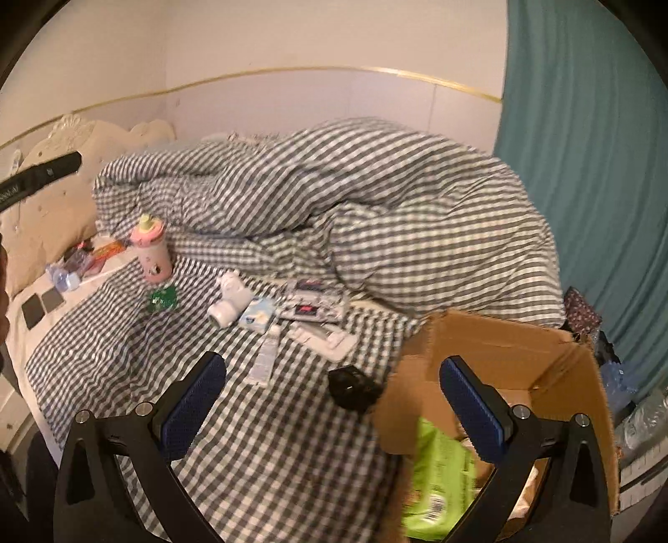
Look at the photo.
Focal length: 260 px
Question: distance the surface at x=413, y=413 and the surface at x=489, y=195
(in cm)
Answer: 42.9 centimetres

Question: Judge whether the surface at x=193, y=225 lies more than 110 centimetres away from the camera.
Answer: no

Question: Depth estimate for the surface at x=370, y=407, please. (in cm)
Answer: 33.4 centimetres

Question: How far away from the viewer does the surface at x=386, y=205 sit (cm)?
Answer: 44.6 centimetres

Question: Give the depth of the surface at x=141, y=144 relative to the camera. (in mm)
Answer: 1106 millimetres

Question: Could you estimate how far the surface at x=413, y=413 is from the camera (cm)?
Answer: 19.2 centimetres

